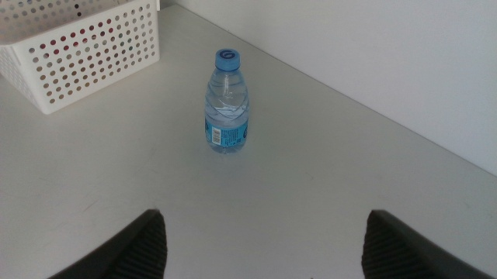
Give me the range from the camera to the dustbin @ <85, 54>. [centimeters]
55.9 cm
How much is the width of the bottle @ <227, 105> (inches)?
2.4 in
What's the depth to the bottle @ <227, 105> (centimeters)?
48.1 cm
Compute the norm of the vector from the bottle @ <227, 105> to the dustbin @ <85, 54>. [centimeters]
25.6 cm
